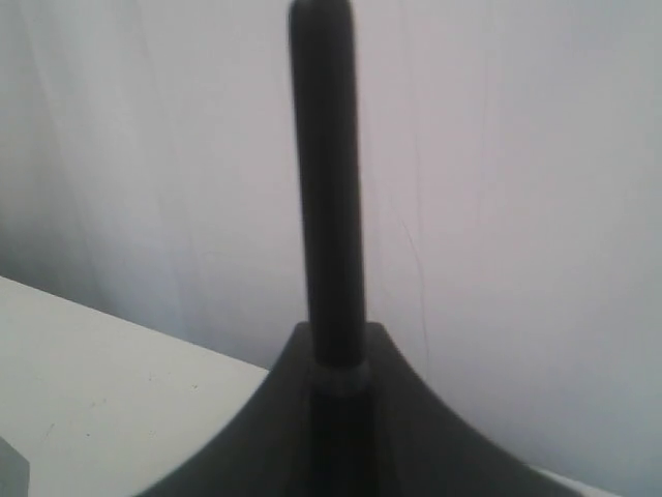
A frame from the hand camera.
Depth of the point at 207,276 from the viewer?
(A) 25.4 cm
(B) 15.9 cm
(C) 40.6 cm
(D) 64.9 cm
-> (D) 64.9 cm
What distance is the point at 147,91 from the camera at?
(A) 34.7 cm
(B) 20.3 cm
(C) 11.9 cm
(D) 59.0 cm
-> (D) 59.0 cm
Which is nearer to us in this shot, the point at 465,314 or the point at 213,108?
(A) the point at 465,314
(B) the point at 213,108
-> (A) the point at 465,314
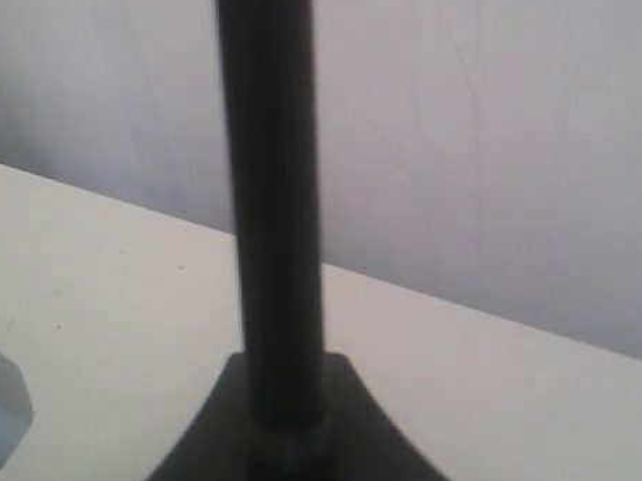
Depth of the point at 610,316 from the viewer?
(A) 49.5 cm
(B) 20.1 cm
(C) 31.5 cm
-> (A) 49.5 cm
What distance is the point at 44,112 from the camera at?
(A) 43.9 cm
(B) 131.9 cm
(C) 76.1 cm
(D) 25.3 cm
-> (C) 76.1 cm
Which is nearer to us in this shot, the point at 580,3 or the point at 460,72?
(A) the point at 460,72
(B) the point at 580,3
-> (B) the point at 580,3
